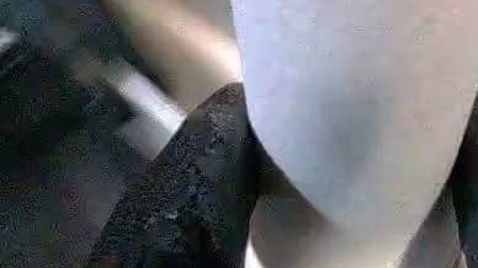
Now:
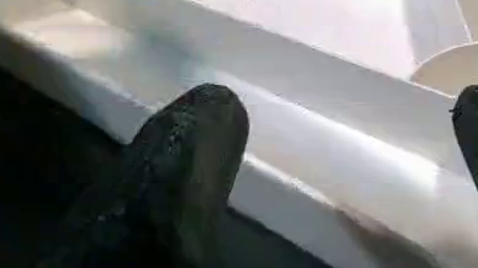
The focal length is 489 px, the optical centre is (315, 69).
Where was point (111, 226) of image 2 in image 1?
on the gripper
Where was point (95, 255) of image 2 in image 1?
on the gripper
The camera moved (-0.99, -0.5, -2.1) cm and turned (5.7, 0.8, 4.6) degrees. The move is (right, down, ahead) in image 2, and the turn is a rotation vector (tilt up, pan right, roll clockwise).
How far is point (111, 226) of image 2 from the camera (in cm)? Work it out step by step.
Same point in image 1: it moves with the camera, so can't triangulate
Depth ≈ 6.4 cm
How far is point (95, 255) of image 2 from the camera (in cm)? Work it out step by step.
Same point in image 1: it moves with the camera, so can't triangulate
Depth ≈ 6.0 cm
